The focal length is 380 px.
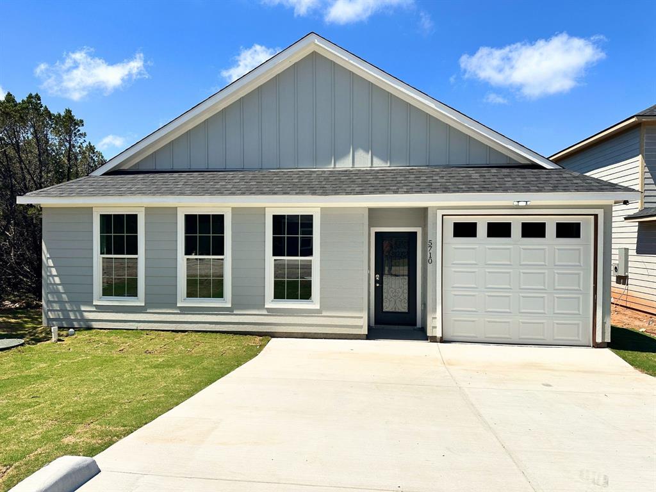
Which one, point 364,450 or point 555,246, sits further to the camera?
point 555,246

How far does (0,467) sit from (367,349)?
5413 mm

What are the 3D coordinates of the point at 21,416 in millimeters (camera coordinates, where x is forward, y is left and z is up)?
(4203, 3361, -1865)

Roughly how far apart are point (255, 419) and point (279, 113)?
22.9 feet

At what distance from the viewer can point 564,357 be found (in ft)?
22.8

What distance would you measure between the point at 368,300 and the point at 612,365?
4505 mm

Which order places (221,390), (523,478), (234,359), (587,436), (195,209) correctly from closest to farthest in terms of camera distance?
(523,478), (587,436), (221,390), (234,359), (195,209)

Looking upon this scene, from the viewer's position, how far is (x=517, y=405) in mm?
4855

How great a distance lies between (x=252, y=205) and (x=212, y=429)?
4832 mm

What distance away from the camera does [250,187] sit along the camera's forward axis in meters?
8.15

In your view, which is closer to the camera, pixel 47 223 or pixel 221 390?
pixel 221 390

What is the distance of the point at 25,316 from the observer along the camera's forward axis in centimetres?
973

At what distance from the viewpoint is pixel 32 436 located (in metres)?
3.73

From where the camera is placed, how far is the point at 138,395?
489 cm

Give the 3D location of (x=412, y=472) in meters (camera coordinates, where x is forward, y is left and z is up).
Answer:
(3.32, -0.73, -1.96)

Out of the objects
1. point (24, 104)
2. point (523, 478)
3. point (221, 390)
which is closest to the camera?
point (523, 478)

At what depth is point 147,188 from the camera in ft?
27.3

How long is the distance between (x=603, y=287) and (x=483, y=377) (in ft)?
11.8

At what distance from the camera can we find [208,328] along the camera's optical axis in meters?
8.29

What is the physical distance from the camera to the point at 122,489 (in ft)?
9.87

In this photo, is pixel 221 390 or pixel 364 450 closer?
pixel 364 450

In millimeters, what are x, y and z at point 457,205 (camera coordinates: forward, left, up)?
(7691, -2590, 803)

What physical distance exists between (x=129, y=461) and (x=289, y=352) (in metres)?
3.85
